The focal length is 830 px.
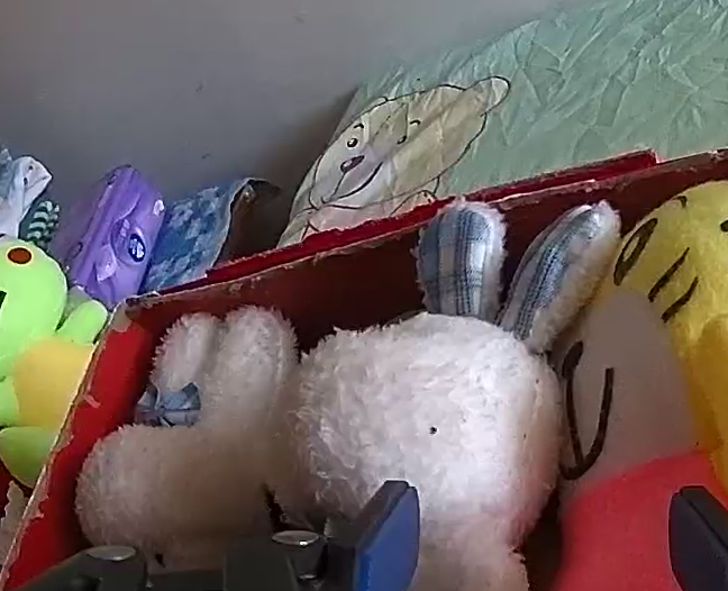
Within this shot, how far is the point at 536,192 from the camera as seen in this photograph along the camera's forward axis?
0.866ft

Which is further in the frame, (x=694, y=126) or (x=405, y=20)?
(x=405, y=20)

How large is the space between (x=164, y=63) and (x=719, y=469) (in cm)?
71.8

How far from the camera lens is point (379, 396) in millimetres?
197

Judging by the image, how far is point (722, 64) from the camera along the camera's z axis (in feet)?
1.55

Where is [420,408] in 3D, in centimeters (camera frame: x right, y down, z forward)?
(1.3, 2.6, 19.4)

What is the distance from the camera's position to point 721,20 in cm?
50.2

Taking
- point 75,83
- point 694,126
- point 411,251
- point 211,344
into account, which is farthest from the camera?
point 75,83

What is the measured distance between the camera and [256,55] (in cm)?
74.3

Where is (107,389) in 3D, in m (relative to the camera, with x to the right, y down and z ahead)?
(-0.113, 0.040, 0.354)

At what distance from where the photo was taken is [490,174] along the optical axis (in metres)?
0.52

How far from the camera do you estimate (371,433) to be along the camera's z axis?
193 mm

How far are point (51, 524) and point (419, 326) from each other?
0.620ft

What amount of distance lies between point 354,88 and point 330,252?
1.528 feet

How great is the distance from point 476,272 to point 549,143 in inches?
11.16

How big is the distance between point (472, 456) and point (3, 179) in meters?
0.73

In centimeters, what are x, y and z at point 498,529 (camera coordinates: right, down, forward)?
(3.1, 5.6, 19.4)

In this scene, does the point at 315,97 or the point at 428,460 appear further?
the point at 315,97

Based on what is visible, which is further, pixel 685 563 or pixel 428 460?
pixel 428 460

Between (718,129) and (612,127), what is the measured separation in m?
0.07

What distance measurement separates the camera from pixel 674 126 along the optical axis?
45.4 cm

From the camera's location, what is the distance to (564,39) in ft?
1.94

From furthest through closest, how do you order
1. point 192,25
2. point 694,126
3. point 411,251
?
1. point 192,25
2. point 694,126
3. point 411,251
